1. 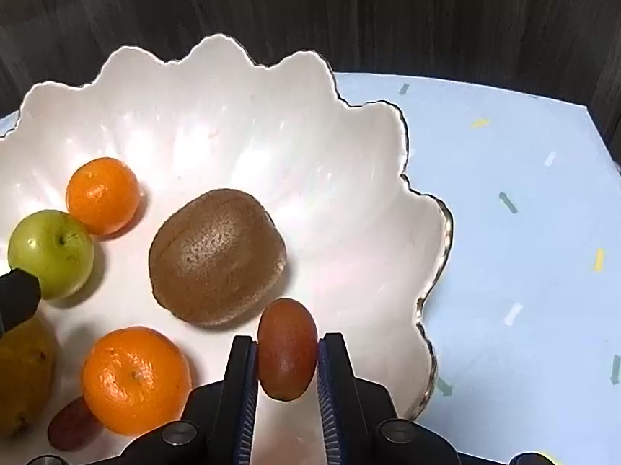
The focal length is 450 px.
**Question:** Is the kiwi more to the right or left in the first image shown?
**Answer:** Left.

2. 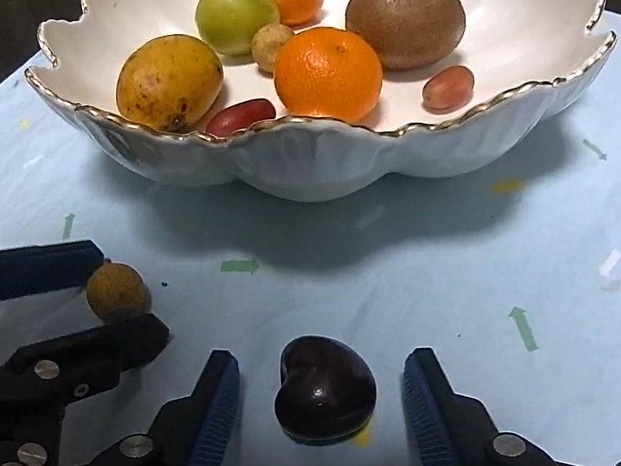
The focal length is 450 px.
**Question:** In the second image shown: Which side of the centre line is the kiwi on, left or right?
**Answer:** Right.

